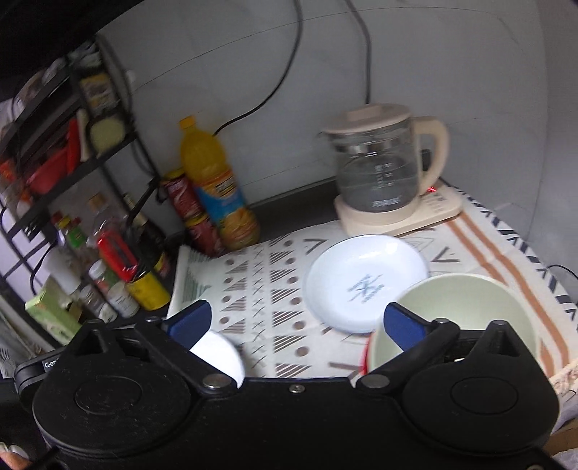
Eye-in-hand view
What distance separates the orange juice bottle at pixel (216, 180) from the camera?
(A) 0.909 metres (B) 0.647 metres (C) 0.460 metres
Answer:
(C)
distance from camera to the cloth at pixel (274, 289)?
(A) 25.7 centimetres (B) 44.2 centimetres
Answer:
(B)
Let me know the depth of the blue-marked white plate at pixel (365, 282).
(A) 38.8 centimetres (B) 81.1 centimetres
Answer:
(A)
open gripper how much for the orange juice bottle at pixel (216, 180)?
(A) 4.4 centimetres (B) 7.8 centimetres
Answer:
(B)
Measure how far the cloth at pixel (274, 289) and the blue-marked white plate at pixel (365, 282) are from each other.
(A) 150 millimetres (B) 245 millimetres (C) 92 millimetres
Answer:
(A)
